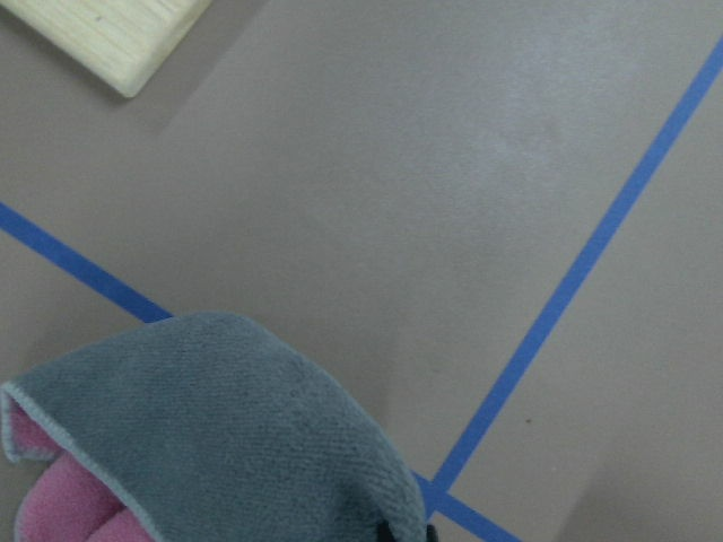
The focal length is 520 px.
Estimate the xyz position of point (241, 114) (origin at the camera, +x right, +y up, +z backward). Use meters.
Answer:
(-0.059, 0.075, -0.252)

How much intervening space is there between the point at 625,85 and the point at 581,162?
0.160 feet

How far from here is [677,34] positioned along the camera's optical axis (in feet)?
0.921

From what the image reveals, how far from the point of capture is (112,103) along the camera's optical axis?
0.245 m

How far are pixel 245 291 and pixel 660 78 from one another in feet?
0.804

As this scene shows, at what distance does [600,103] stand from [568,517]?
8.48 inches

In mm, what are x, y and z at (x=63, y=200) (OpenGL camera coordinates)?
(-139, 32, -242)

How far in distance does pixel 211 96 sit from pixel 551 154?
17.3cm

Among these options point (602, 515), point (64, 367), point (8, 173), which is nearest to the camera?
point (64, 367)

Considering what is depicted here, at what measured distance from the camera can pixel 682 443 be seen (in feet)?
0.902

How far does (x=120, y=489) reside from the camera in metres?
0.199

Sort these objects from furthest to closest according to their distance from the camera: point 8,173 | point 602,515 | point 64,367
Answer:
point 602,515 → point 8,173 → point 64,367

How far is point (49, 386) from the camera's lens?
0.208 metres

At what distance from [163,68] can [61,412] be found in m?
0.159

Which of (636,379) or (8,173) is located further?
(636,379)

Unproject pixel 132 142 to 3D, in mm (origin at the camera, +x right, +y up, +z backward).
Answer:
(-108, 60, -246)

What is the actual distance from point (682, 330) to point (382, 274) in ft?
0.537

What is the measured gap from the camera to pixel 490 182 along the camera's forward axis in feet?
0.873

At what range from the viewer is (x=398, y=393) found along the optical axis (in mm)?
258

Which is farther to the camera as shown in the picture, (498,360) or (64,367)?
(498,360)

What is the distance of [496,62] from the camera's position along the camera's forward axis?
0.268 m

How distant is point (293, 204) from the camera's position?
25.4 centimetres

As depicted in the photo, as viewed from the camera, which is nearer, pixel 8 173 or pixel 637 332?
pixel 8 173
